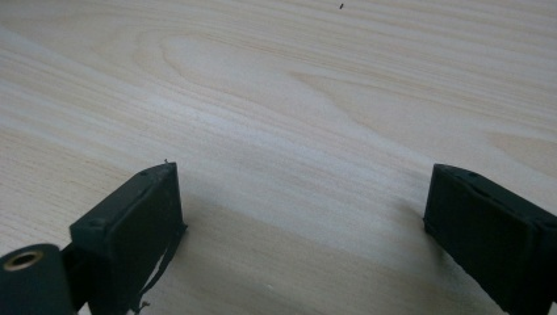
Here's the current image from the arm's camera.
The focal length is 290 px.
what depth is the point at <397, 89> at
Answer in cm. Estimated at 12.8 centimetres.
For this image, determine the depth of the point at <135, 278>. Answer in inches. The point at <135, 278> sits about 2.5 inches away.
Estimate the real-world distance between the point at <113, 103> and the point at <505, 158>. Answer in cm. Approximately 16.4 centimetres.
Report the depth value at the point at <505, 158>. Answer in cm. 11.2 centimetres.
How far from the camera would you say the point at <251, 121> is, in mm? 120 millimetres.
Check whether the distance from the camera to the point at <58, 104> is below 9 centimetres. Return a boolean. false
